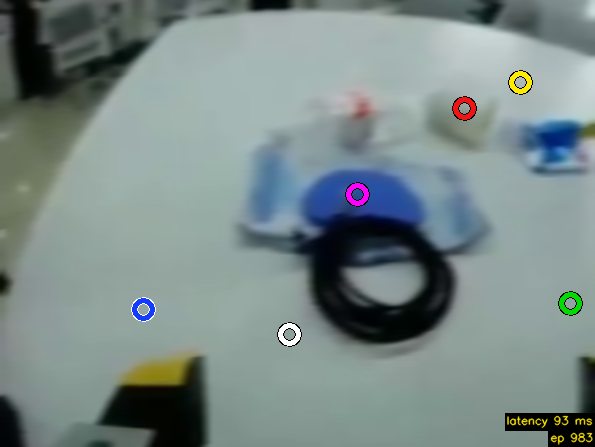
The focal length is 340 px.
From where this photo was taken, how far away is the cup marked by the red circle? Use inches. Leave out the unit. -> 14.4
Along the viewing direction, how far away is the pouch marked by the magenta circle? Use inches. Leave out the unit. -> 12.0
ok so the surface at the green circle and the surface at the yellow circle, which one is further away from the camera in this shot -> surface at the yellow circle
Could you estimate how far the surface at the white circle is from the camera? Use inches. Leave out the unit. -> 9.0
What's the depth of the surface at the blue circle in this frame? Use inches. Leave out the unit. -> 9.6
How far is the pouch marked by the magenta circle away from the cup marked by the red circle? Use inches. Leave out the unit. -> 7.8
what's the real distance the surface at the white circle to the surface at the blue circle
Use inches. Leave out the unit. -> 4.7
